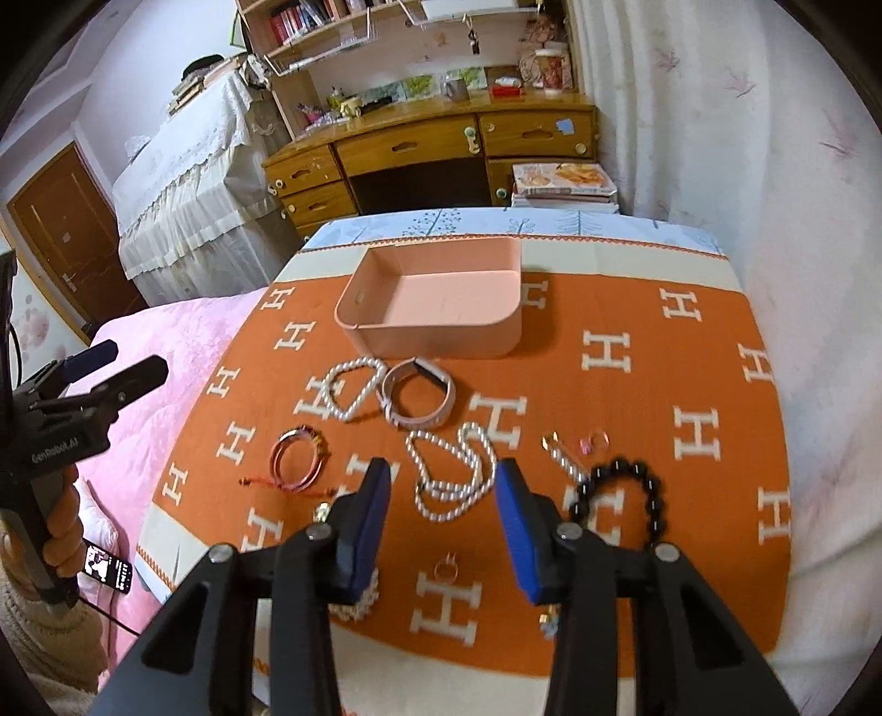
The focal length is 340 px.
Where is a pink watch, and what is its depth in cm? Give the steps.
Pixel: (414, 366)
Edge pixels: (400, 428), (432, 363)
Span in pixels = sqrt((432 - 400)^2 + (428 - 363)^2) = 72 px
Actual span: about 5.9 cm
Distance = focal length * actual span / span in pixels = 340 * 5.9 / 72 = 27.9 cm
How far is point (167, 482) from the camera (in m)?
0.30
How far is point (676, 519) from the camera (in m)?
0.19
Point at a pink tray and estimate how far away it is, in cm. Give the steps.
Pixel: (433, 299)
Edge pixels: (340, 297), (520, 297)
Span in pixels = 520 - 340 = 180 px
Actual span: about 18.5 cm
Distance = focal length * actual span / span in pixels = 340 * 18.5 / 180 = 34.9 cm
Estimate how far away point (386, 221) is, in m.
0.51
